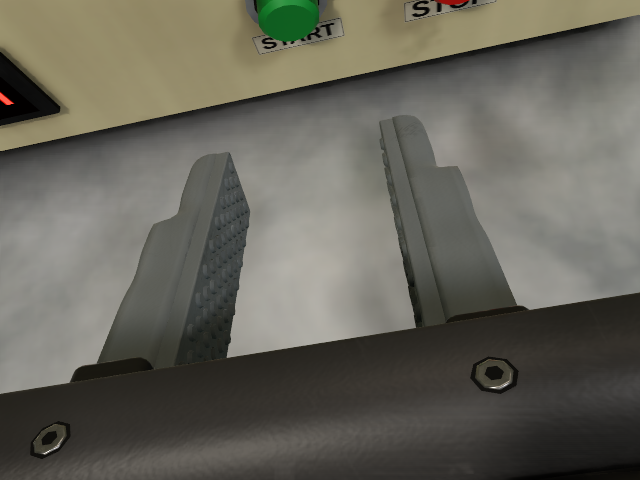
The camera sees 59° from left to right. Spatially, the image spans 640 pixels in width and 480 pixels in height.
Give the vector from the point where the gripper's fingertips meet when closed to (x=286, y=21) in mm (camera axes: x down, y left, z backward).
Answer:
(-57, 9, -47)

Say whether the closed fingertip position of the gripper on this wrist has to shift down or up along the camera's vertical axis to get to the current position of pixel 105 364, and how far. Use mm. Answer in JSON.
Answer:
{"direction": "down", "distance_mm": 38}

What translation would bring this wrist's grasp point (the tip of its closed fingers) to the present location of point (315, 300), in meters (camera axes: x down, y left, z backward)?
(0.045, 0.000, -0.085)

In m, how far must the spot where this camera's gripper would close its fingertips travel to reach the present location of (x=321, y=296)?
0.095

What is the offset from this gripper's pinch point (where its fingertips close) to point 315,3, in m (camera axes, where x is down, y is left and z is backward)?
(-0.063, -0.001, -0.045)

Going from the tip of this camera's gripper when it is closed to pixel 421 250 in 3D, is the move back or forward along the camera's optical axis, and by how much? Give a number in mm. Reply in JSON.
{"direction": "back", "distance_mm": 53}

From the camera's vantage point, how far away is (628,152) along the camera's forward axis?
23.4cm

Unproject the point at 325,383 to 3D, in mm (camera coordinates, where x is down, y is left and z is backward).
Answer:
(16, -1, -63)

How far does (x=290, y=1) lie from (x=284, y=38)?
17 mm

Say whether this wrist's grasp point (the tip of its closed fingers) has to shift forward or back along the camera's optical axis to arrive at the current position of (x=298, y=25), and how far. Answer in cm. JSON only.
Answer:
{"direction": "forward", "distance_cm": 4.9}

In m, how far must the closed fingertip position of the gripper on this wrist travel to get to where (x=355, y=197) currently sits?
0.099

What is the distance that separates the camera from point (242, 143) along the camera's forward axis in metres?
0.269

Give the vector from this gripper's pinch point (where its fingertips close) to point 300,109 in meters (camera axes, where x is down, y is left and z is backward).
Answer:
(-0.043, 0.007, -0.118)

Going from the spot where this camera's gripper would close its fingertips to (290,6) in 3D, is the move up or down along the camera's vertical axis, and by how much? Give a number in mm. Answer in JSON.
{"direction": "up", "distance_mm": 60}

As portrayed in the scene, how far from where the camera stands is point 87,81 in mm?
234

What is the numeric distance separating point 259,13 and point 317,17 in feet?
0.067

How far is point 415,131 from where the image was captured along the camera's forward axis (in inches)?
5.24

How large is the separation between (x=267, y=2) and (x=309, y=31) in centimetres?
1.9

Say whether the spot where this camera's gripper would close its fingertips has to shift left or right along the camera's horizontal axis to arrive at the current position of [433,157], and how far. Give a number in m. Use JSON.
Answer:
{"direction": "right", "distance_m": 0.028}

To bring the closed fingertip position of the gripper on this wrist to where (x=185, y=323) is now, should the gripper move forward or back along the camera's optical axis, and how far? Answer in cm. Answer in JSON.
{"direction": "back", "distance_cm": 5.4}
